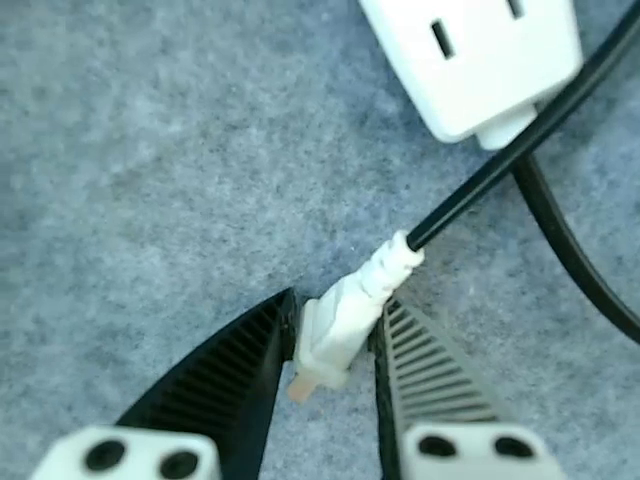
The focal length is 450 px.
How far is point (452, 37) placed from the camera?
77mm

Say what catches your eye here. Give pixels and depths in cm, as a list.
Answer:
- white outlet socket (481, 60): 7.9 cm
- small white two-prong plug (345, 314): 10.6 cm

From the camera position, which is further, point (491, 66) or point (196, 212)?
point (196, 212)

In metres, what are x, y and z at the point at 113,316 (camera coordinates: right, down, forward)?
(-0.058, 0.021, 0.126)

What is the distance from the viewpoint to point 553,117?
83mm

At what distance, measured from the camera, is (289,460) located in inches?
5.88

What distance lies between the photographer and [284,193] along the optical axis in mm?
109

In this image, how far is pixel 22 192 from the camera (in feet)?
0.365

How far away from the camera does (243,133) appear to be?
103 mm

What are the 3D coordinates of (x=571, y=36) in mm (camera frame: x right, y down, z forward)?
(42, -35, 77)

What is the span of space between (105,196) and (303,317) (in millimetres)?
58

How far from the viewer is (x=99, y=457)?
7.1 cm

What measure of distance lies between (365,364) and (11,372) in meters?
0.106

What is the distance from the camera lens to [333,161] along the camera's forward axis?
106 millimetres

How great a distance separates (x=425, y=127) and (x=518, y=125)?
20 millimetres

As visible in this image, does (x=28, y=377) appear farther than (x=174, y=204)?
Yes

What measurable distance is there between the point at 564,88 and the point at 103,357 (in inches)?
5.27

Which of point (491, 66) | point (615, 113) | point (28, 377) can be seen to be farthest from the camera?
point (28, 377)
